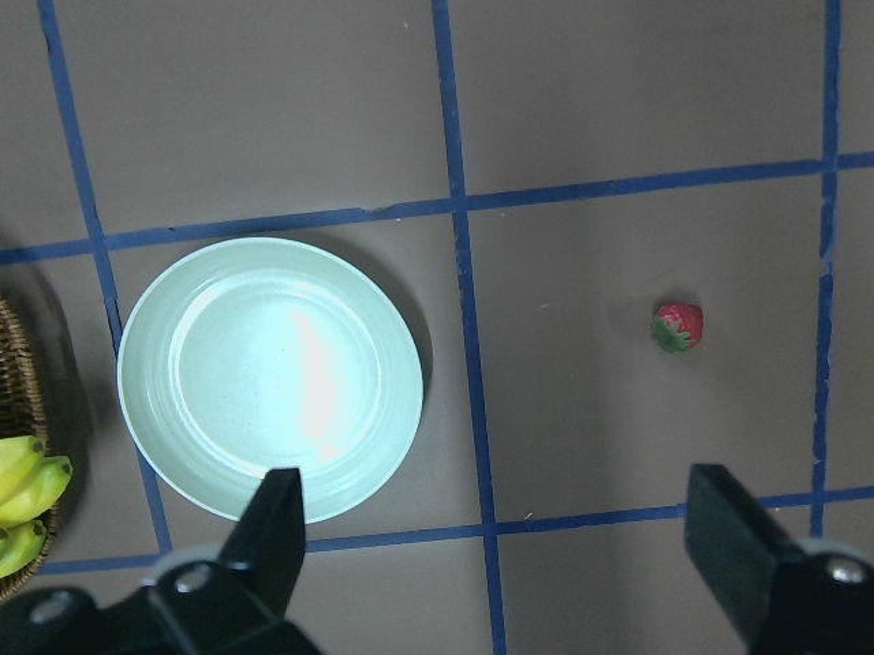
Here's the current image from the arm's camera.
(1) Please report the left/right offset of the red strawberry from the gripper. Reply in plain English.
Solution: Measured left/right from the fingertips, the red strawberry sits 12.9 cm right.
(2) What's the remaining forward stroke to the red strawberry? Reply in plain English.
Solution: The approach depth from the fingertips to the red strawberry is about 25.2 cm.
